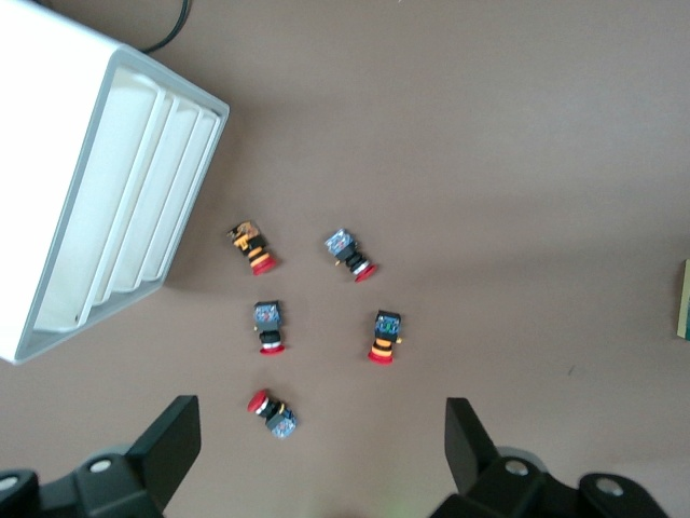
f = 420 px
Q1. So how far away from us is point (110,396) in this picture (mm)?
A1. 677

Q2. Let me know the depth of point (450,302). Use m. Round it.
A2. 0.64

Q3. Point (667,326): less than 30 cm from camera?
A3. no

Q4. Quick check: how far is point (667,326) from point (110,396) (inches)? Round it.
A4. 35

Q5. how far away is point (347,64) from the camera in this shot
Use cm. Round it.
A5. 57

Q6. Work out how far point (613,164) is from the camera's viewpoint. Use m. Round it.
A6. 0.59

